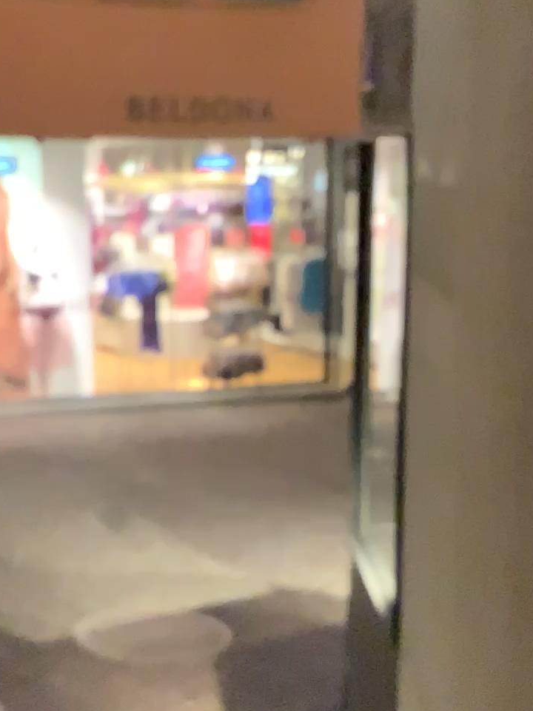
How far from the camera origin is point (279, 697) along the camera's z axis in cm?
484

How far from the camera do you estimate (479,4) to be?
2.39 metres

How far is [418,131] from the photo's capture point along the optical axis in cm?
275

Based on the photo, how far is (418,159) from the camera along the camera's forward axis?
9.09 ft

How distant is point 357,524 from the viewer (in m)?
4.12

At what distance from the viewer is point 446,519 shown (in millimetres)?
2669

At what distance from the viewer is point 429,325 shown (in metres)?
2.82

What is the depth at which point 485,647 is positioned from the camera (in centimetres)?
238
